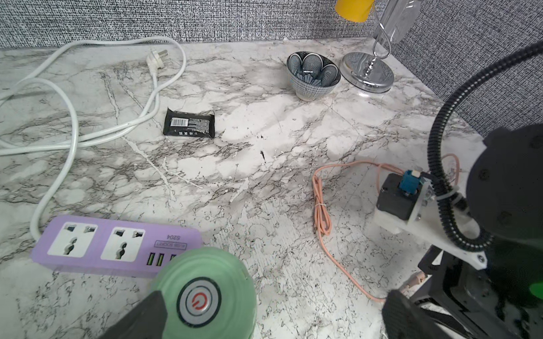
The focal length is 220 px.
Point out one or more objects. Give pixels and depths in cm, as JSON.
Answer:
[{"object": "mint-green cordless meat grinder", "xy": [203, 310], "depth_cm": 14.2}, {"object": "purple power strip", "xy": [112, 244], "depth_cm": 22.7}]

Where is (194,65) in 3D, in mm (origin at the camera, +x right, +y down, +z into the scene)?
(-161, -205, 471)

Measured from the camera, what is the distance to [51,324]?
8.11 inches

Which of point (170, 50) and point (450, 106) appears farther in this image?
point (170, 50)

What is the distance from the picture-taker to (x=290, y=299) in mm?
256

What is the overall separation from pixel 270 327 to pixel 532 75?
72.0 cm

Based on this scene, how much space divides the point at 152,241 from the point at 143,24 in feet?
1.543

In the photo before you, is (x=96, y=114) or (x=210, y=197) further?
(x=96, y=114)

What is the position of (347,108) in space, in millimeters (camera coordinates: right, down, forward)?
(167, -124, 488)

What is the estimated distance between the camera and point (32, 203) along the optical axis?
26.3cm

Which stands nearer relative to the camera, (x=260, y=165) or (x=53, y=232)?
(x=53, y=232)

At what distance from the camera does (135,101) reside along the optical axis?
0.384m

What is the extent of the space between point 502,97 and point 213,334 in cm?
76.8

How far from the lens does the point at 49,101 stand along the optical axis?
1.159 feet

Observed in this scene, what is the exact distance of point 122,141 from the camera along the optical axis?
0.335 meters

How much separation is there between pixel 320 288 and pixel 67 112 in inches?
17.63

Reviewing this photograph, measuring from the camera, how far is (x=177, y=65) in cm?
46.0

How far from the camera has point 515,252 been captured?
0.506 ft
